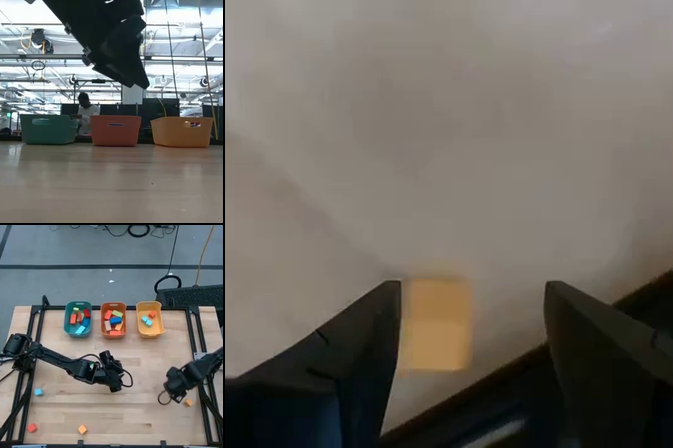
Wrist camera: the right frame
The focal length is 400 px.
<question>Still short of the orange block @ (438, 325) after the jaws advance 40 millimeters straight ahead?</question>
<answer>Yes</answer>
